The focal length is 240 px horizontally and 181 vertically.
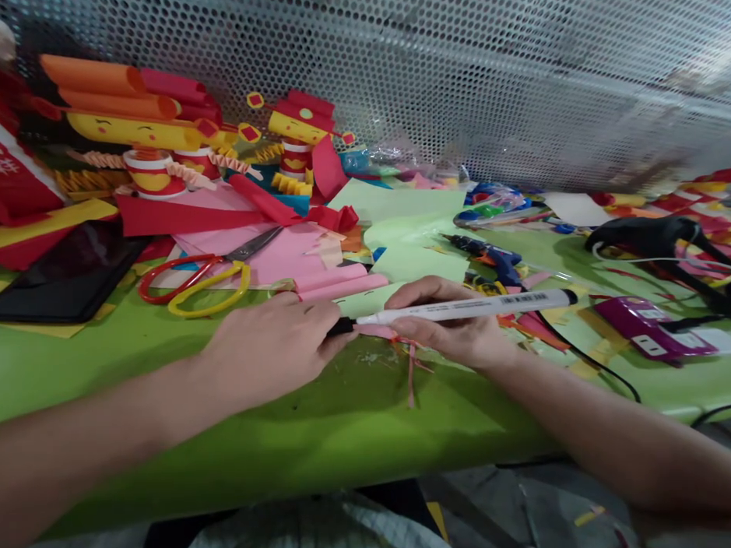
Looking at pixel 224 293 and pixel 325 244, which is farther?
pixel 325 244

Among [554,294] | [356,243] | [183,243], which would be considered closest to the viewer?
[554,294]

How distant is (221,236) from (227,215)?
0.060 metres

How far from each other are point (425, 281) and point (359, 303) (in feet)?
0.276

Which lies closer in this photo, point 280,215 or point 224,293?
point 224,293

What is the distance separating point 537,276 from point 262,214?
431 millimetres

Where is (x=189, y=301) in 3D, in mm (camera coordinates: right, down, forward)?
(-178, 37, 223)

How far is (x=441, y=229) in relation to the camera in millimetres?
456

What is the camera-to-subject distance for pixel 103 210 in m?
0.265

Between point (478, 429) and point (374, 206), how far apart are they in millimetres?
396

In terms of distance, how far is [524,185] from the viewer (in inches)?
28.67

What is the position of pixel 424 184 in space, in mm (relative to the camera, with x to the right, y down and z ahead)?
(110, -232, 503)

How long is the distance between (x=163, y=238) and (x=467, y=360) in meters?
0.361

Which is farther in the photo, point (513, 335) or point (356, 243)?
point (356, 243)

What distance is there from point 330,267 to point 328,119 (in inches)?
13.97

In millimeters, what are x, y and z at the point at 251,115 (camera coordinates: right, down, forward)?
(-197, -366, 403)

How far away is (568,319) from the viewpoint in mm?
362

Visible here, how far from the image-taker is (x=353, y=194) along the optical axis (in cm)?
44.4

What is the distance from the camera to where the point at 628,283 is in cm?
48.6

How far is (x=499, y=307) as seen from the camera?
16.6cm

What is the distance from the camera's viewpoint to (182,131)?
0.252 metres

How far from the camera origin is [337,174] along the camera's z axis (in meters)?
0.469

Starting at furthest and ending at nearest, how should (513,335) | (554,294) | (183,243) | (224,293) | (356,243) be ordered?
(356,243) > (513,335) > (183,243) > (224,293) > (554,294)
